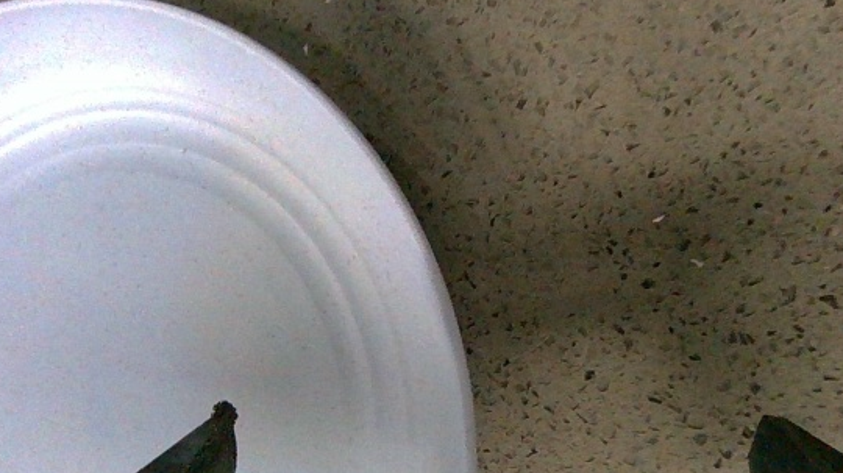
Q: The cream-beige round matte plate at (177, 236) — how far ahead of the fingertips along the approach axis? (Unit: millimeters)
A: roughly 76 mm
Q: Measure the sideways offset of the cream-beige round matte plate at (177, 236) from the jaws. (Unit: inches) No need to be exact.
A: left by 3 in
